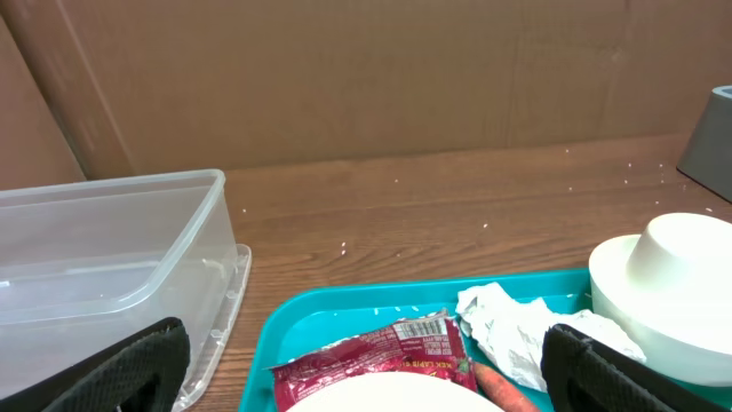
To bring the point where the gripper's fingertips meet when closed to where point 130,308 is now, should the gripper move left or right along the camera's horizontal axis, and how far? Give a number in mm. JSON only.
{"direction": "left", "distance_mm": 135}

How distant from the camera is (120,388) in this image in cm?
7.0

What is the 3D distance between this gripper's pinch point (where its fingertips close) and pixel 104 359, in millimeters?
55

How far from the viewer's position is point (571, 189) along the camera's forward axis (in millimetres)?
470

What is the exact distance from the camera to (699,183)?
45.0 centimetres

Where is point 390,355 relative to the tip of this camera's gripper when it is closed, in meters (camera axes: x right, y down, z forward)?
(0.017, 0.068, 0.159)

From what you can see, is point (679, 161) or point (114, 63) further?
point (114, 63)

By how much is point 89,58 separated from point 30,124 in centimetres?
13.6

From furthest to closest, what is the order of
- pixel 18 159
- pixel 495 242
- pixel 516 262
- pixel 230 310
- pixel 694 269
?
1. pixel 18 159
2. pixel 495 242
3. pixel 516 262
4. pixel 230 310
5. pixel 694 269

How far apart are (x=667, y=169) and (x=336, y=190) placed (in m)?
0.445

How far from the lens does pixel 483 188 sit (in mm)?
495

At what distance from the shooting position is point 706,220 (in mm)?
248

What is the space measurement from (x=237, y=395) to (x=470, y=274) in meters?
0.224

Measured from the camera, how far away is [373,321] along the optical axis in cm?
31.3

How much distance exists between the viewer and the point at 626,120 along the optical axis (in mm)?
580

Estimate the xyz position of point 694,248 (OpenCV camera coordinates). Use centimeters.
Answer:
(20.3, 2.6, 22.7)

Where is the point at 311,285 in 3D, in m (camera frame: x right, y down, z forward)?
(-0.054, 0.076, 0.363)

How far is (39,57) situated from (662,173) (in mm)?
886

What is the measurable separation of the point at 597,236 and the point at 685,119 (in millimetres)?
366

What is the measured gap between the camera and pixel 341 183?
544 mm

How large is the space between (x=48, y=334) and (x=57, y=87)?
0.510 meters

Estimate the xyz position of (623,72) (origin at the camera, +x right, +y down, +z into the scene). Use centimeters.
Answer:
(37.8, -19.9, 54.2)

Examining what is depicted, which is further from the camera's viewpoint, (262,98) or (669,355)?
(262,98)

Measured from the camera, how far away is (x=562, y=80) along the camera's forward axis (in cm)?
54.7

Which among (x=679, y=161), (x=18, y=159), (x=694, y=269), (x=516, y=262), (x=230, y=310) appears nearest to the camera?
(x=694, y=269)

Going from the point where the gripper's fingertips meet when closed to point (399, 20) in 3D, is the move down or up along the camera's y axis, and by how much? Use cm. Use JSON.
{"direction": "up", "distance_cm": 28.9}
